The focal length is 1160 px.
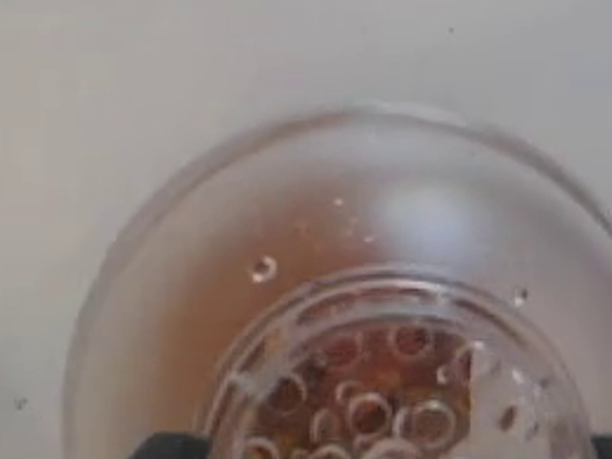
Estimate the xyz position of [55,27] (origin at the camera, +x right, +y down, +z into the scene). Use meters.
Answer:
(-0.068, -0.055, 0.319)

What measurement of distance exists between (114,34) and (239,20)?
0.113 ft

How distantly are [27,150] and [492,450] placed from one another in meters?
0.23

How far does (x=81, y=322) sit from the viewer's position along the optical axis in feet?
1.00

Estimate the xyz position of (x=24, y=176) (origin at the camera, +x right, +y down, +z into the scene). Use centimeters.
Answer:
(-7.5, -1.4, 31.6)

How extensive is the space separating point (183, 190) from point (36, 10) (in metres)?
0.06

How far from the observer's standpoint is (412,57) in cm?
33.3

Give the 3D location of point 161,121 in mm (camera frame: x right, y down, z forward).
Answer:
(-39, -30, 322)

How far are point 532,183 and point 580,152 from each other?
2.0cm

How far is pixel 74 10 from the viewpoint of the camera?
12.58 inches

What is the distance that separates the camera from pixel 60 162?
0.32 m

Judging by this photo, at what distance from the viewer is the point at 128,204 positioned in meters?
0.32

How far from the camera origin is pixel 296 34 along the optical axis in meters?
0.33

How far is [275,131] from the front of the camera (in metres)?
0.32

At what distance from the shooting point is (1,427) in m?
0.31

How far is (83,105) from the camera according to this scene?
31.9cm

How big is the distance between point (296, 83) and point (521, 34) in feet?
0.23
